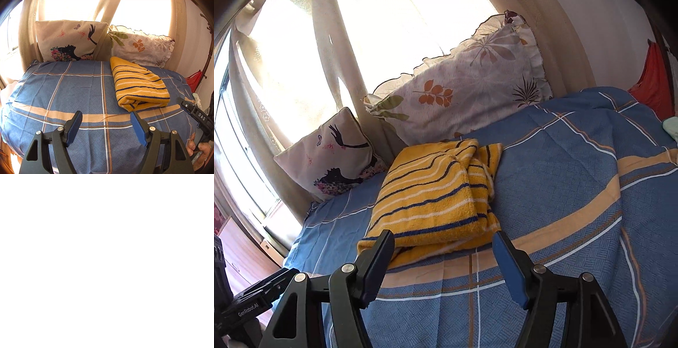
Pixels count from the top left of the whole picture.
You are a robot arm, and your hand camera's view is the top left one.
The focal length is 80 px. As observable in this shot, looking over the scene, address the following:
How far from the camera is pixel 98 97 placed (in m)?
0.267

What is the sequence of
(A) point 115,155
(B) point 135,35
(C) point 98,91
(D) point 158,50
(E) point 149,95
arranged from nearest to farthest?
1. (A) point 115,155
2. (E) point 149,95
3. (C) point 98,91
4. (B) point 135,35
5. (D) point 158,50

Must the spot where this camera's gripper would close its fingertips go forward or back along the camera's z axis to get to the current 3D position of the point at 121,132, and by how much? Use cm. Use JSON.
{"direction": "forward", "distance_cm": 5.6}

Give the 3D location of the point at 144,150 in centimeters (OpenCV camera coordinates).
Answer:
(9.2, 14.7, 14.3)

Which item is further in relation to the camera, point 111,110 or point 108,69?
point 108,69

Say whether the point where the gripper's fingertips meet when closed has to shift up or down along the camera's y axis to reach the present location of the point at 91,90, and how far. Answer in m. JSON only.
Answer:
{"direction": "up", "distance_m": 0.031}

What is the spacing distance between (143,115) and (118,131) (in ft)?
0.330

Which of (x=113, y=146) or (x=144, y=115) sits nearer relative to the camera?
(x=113, y=146)

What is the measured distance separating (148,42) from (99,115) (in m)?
0.474

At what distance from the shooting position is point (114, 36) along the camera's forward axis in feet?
1.244

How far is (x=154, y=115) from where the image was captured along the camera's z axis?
0.233 m

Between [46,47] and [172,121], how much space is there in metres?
0.658

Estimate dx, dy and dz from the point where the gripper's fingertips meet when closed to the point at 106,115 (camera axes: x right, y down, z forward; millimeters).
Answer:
(0, 37, 90)

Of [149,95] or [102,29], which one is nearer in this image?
[149,95]

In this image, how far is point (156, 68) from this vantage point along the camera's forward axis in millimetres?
489

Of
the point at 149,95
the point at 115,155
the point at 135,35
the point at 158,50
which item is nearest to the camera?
the point at 115,155

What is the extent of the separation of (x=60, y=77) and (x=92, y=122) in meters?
0.252

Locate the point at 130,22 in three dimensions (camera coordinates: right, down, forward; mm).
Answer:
(145, -396, 349)

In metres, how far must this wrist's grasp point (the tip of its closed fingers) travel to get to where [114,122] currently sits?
0.096

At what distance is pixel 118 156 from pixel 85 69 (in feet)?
1.229

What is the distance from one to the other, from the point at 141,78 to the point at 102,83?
0.485 ft

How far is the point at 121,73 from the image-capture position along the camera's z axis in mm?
297

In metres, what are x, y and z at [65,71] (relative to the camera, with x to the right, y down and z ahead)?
(-0.198, -0.091, 0.363)

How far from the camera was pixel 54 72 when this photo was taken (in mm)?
346

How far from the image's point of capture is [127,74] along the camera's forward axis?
0.956 ft

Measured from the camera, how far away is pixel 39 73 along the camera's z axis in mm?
322

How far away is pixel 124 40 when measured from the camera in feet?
1.271
